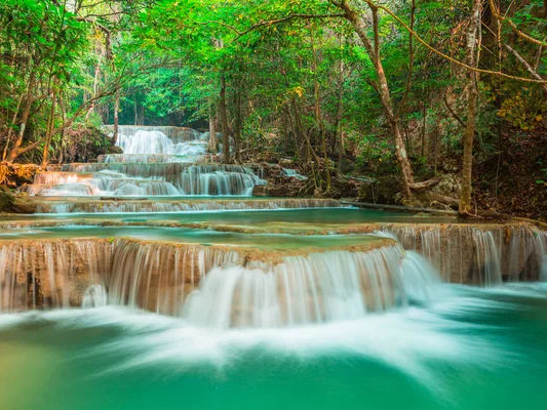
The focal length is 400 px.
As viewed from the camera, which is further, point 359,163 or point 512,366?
point 359,163

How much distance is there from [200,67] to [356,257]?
14322mm

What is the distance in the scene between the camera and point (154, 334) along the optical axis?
14.3 ft

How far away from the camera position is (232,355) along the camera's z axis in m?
3.90

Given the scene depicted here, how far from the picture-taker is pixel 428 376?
12.0ft

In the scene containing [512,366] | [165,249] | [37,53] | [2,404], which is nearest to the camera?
[2,404]

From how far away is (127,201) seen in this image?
9967mm

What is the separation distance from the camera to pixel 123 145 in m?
27.6

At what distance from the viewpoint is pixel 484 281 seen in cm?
669

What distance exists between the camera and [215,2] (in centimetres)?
1512

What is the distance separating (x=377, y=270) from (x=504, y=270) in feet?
10.5

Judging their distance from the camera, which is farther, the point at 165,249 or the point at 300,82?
the point at 300,82

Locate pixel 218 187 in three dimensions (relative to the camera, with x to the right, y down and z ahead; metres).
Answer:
(-2.19, -0.71, 15.65)

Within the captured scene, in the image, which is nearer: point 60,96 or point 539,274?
point 539,274

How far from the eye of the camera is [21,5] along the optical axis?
742cm

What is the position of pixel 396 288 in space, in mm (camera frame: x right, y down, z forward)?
(1639, 1113, 5308)

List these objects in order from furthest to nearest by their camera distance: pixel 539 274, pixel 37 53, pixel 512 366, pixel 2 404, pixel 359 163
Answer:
pixel 359 163 > pixel 37 53 > pixel 539 274 > pixel 512 366 > pixel 2 404

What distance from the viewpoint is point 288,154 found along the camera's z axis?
22.6m

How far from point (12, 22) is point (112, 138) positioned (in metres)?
18.3

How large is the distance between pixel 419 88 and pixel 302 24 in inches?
167

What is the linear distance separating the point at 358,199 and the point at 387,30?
5.81 m

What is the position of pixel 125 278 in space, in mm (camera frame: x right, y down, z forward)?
(-1885, 935, 5053)

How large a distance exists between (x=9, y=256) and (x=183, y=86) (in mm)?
21449
